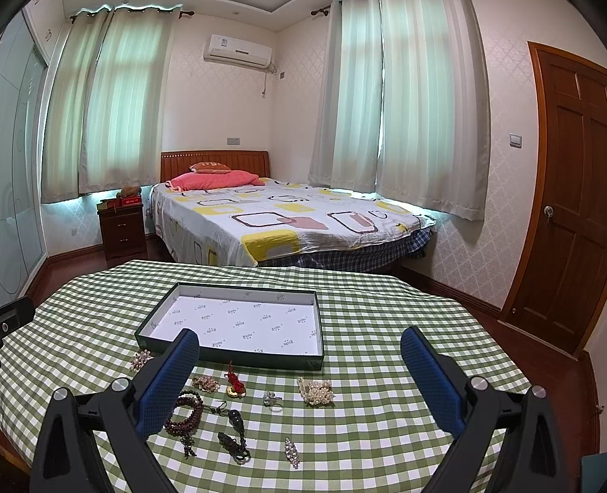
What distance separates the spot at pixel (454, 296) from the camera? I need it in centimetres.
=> ~159.9 centimetres.
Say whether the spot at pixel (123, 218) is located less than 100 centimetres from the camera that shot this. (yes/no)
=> No.
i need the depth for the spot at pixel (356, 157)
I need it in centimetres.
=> ~200.7 centimetres.
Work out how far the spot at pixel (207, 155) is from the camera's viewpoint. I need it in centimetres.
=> ~256.6 centimetres.
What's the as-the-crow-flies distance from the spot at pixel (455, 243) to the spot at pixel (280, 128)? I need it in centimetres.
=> ~236.3 centimetres.
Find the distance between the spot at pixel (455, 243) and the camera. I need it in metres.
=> ~1.565 metres.
